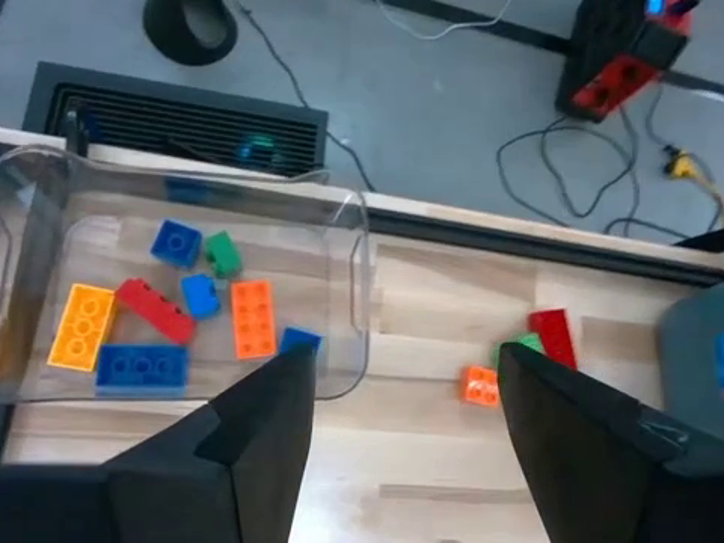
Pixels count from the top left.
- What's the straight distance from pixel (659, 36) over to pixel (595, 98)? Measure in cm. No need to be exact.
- 26 centimetres
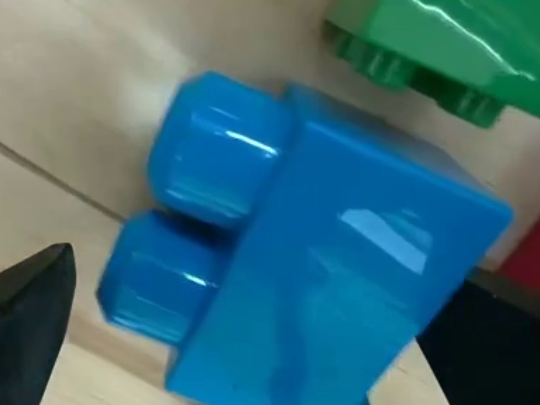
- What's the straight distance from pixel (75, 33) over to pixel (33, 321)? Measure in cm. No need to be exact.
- 6 centimetres
